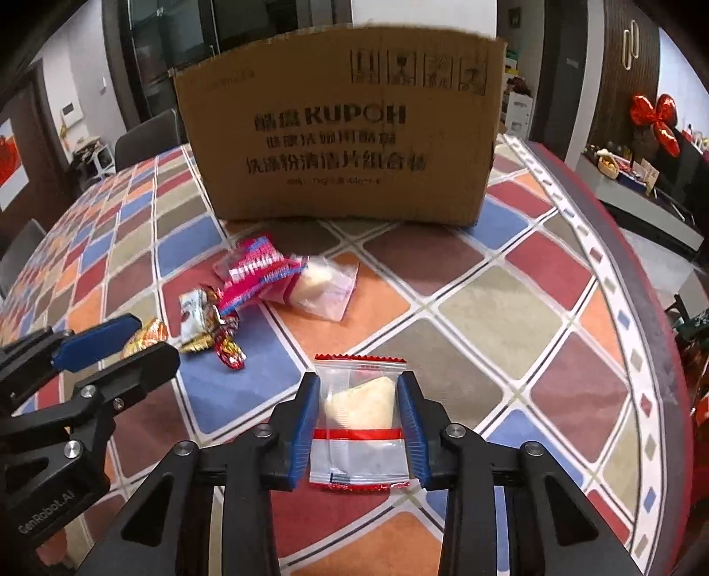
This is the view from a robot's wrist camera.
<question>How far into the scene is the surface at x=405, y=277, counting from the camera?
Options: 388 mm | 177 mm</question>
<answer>177 mm</answer>
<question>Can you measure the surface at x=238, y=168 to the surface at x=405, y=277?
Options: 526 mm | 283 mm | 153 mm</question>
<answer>153 mm</answer>
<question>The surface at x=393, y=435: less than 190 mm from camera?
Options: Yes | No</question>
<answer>Yes</answer>
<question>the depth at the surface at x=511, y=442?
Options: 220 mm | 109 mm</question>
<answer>109 mm</answer>
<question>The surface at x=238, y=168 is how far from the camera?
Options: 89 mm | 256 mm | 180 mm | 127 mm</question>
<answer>180 mm</answer>
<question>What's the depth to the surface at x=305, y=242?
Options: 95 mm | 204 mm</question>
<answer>204 mm</answer>
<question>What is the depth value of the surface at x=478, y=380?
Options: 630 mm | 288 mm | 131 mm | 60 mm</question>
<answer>131 mm</answer>
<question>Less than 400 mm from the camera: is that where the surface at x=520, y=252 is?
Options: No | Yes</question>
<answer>Yes</answer>
